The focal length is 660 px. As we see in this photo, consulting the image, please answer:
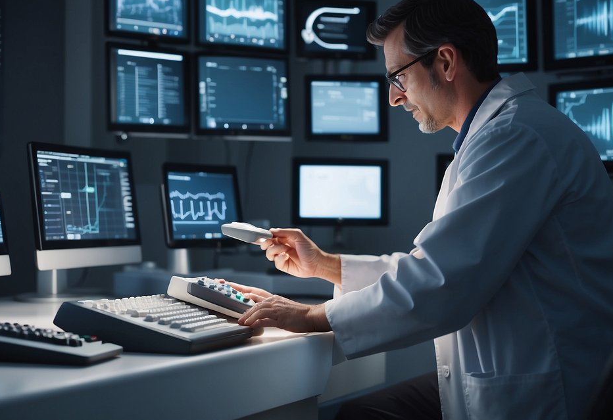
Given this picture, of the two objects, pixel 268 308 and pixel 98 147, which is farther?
pixel 98 147

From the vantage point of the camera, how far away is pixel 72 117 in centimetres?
244

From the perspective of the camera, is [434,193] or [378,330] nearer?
[378,330]

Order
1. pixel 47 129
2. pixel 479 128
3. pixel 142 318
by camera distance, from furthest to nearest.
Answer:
pixel 47 129 → pixel 479 128 → pixel 142 318

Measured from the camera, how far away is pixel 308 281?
2145 mm

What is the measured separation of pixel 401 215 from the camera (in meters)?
3.27

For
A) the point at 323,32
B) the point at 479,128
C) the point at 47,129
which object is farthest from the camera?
the point at 323,32

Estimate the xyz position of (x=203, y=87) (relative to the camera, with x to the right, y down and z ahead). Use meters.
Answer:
(-0.38, -0.46, 2.44)

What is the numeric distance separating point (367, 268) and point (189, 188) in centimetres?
91

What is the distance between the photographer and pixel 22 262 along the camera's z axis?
2217mm

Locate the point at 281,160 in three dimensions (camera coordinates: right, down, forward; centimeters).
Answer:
(-12, -25, 331)

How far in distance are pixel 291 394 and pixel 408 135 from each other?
2.22m

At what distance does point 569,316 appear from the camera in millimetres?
1206

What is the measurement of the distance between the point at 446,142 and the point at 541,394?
6.93ft

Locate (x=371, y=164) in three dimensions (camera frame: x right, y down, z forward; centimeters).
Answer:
(27, -19, 280)

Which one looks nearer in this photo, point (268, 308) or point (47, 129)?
point (268, 308)

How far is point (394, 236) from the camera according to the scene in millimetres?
3266

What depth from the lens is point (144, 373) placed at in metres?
0.95

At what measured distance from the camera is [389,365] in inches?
128

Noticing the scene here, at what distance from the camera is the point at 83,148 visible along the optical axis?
195 cm

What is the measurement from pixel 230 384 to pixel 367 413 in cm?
55

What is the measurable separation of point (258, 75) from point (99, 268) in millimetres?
962

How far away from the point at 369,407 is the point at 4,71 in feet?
5.20
